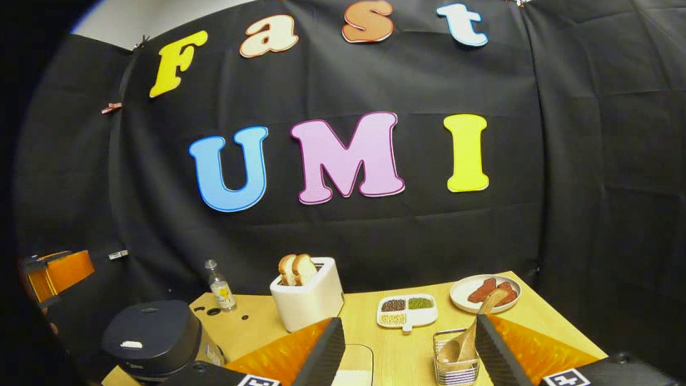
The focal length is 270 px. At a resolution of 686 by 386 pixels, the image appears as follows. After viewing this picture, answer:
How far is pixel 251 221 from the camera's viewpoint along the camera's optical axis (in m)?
0.896

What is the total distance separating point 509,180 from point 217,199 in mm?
1120

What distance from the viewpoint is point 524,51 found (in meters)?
0.875

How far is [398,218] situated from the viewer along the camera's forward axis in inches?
35.88

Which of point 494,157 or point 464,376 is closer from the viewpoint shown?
point 464,376

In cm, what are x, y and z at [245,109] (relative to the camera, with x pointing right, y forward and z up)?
(-36.4, 86.3, 33.0)

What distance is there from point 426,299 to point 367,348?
0.857 feet

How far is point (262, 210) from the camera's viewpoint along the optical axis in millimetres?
894

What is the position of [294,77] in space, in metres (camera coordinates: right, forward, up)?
(-0.196, 0.863, 0.460)

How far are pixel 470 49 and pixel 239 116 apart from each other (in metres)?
0.968

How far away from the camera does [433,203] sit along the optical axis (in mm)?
912

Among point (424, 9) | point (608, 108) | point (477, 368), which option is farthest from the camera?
point (424, 9)

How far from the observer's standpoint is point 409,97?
884 mm

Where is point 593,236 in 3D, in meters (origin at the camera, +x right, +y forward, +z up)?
(0.914, 0.648, -0.181)

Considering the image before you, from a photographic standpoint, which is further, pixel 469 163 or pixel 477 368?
pixel 469 163

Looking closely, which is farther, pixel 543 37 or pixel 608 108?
pixel 543 37

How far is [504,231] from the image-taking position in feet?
3.041

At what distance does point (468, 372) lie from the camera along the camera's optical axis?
30.7 cm

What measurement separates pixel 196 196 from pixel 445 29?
1.242 meters

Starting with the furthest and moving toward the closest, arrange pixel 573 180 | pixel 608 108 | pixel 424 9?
pixel 424 9
pixel 573 180
pixel 608 108

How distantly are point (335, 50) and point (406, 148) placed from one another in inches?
19.70

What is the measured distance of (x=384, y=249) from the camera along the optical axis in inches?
36.10

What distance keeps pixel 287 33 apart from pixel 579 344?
1404mm
